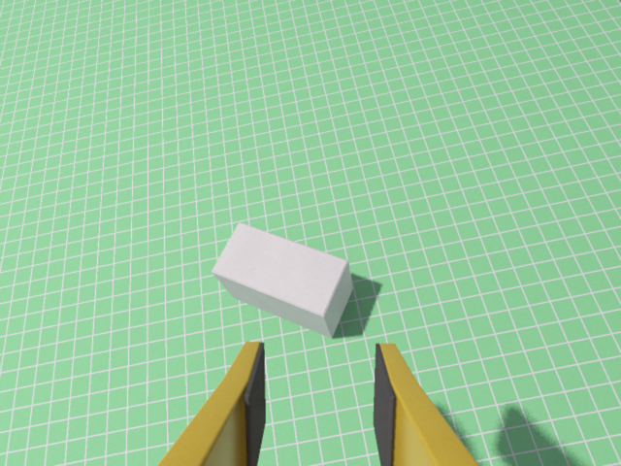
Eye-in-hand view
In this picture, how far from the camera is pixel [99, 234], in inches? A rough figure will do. 12 inches.
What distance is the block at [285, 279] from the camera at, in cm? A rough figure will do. 23 centimeters.
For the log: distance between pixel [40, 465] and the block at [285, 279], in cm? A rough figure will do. 17 centimeters.
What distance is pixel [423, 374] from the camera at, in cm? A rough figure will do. 24 centimeters.
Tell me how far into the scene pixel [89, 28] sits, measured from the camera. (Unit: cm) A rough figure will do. 41 centimeters.
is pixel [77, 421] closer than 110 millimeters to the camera No.
